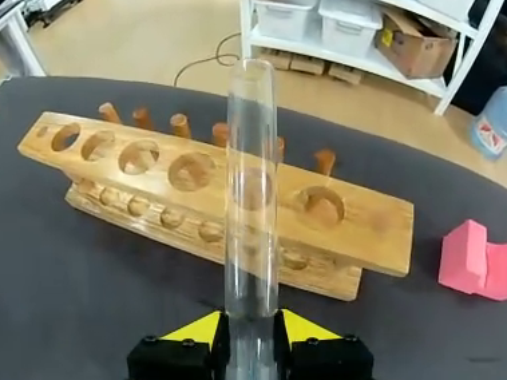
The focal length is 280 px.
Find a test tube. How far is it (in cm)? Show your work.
Pixel: (252, 194)
Edge pixels: (225, 274), (275, 274)
Size in the image = 275 - 225 = 50 px
Actual size: about 1.9 cm
Distance = focal length * actual size / size in the image = 280 * 1.9 / 50 = 10.6 cm
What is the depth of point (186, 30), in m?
1.665
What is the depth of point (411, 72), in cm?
114.0
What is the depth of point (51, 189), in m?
0.219
